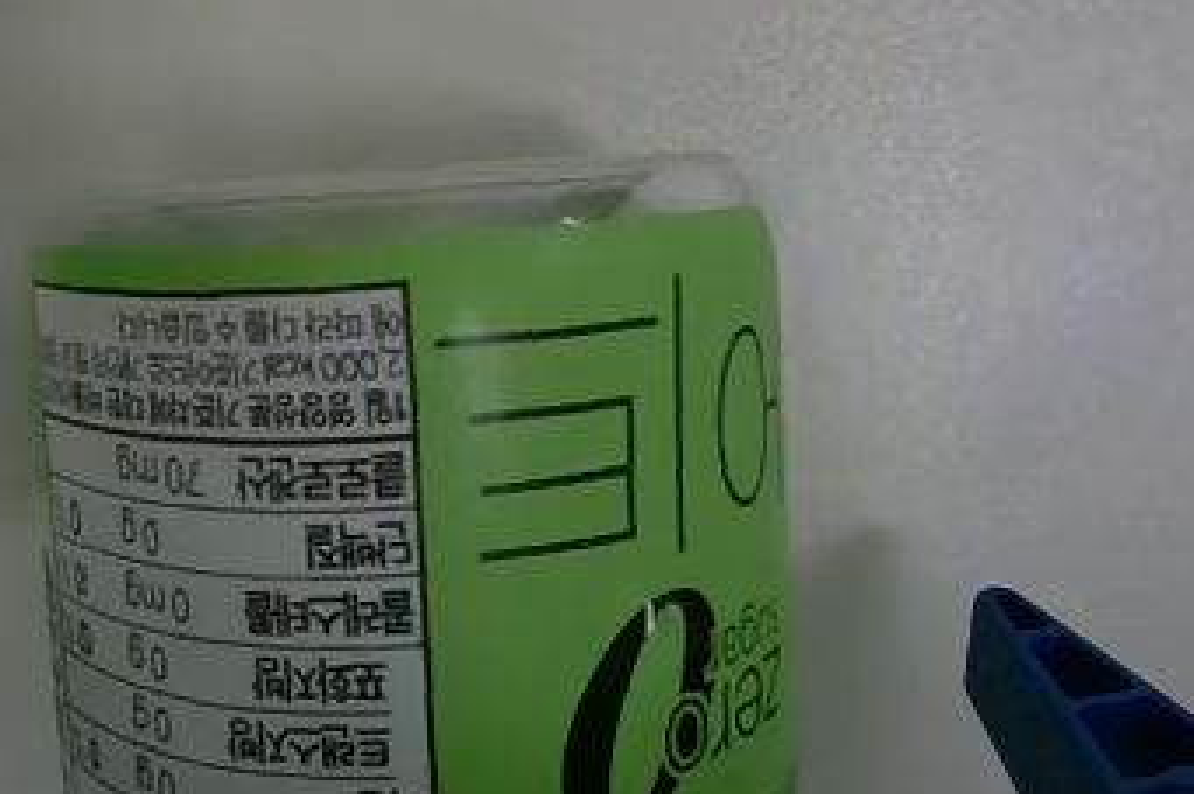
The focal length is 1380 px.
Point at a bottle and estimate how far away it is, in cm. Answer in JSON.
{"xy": [428, 736], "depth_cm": 9.2}
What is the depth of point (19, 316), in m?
0.153
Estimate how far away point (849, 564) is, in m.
0.151
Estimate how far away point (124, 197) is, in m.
0.151
